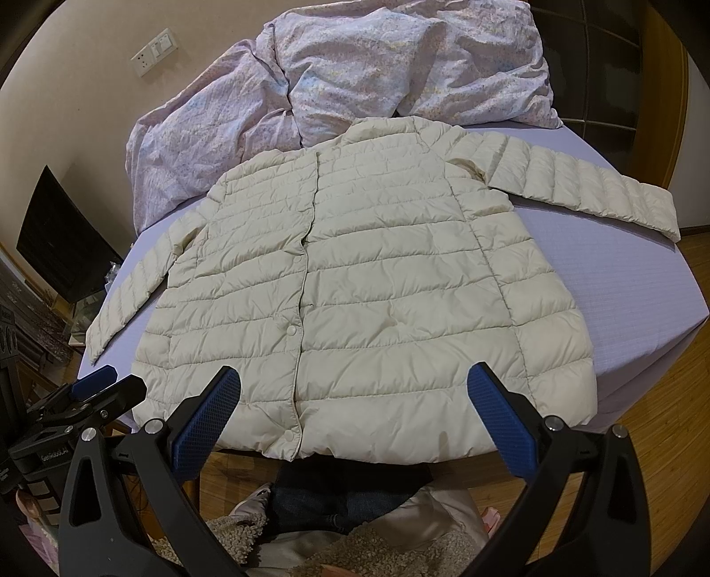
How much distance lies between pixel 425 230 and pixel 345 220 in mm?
99

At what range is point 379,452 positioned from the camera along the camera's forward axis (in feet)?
0.52

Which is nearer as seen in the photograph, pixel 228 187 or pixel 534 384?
pixel 534 384

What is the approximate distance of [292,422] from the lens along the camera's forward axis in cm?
19.1

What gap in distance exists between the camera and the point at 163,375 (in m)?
0.27

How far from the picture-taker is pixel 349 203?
0.34m

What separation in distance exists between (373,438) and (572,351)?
0.536 feet

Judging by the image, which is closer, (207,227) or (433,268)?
(433,268)

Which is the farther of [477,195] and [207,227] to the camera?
[207,227]

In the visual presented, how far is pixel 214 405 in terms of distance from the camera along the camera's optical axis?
0.09m

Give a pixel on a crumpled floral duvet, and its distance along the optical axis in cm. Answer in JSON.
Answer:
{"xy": [355, 75], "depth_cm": 42.3}

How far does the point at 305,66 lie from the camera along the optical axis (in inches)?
16.89

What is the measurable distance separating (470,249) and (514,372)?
13.0 centimetres

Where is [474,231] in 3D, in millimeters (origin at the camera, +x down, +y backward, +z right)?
(-60, -264, 126)

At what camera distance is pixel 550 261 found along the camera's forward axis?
24.6 centimetres

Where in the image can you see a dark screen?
(61, 235)

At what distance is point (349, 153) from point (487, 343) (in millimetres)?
396

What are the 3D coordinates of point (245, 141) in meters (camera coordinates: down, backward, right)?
(-0.325, -0.509, -0.243)

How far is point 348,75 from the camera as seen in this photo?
0.43 metres
